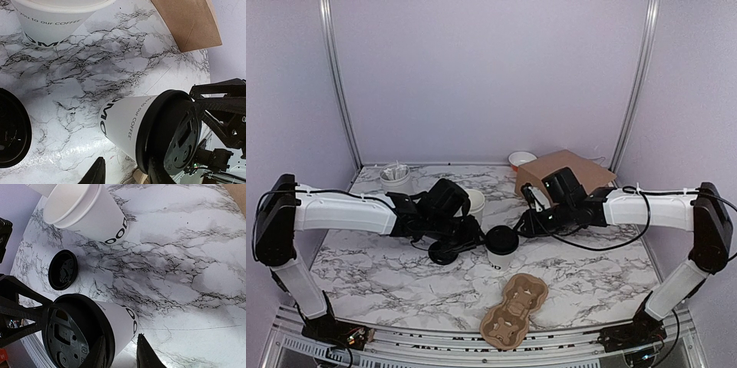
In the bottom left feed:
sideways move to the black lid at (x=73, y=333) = Left: 3.9 centimeters.
